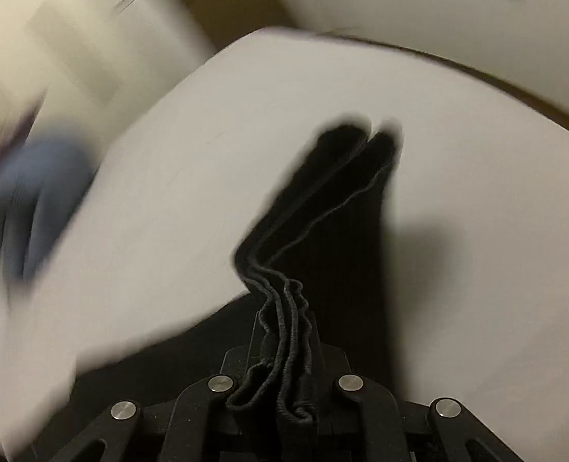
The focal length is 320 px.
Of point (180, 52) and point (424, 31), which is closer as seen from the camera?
point (424, 31)

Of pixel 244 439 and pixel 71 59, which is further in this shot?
pixel 71 59

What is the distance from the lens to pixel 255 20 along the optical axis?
7.080ft

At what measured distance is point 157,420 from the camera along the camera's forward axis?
0.066 meters

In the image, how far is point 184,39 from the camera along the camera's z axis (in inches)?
80.56

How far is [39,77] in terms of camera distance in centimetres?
138.3

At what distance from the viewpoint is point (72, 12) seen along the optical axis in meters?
1.292

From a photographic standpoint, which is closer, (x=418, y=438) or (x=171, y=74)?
(x=418, y=438)

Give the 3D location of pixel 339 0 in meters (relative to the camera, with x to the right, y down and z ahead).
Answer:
(0.397, -1.671, 1.834)

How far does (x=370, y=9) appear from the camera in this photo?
1.642 metres

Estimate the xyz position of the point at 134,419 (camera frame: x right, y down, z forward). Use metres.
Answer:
(-0.037, 0.046, 0.062)

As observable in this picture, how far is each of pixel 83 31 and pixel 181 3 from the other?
2.756 feet

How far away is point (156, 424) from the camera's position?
0.065m

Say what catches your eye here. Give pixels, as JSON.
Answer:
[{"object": "bunched leg hems", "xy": [282, 320]}]

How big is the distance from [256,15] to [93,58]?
1.329 metres

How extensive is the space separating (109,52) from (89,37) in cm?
18.9

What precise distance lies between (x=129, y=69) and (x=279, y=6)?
1.354 meters

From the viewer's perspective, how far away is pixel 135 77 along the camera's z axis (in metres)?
1.699
